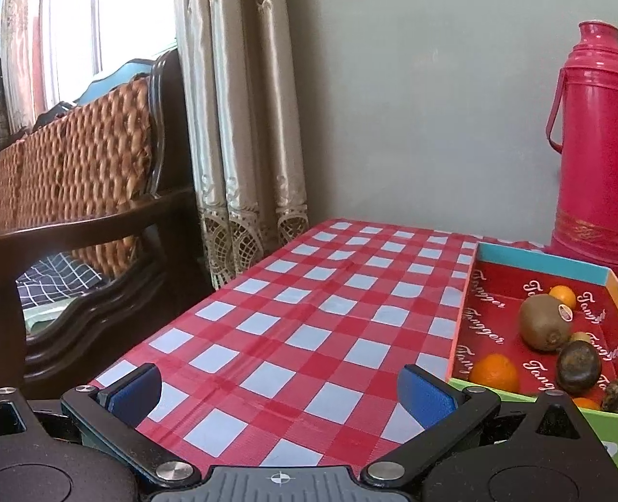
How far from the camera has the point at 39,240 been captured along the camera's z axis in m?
0.426

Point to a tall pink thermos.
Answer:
(599, 150)

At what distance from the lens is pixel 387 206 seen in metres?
0.663

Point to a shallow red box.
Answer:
(491, 306)

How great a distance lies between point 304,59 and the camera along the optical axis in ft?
2.102

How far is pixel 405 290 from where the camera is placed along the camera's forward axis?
392 millimetres

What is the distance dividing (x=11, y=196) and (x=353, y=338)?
1651 millimetres

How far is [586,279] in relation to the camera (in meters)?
0.304

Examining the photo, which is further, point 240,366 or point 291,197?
point 291,197

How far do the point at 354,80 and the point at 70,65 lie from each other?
133.5 cm

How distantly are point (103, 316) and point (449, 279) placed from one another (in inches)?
23.56

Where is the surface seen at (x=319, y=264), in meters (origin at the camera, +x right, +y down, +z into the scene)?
(0.014, 0.017, 0.470)

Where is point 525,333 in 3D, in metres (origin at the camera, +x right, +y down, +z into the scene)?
(0.191, 0.068, 0.268)

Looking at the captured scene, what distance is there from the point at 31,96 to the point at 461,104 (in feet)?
5.960

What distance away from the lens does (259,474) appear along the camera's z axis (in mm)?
57

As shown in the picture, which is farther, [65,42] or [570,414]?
[65,42]

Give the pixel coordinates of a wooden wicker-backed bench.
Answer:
(64,217)

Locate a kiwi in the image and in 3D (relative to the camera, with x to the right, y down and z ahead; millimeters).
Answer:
(544, 322), at (199, 55, 252)

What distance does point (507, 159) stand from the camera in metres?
0.529

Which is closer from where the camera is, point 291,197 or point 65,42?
point 291,197

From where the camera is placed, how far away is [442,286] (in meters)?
0.394
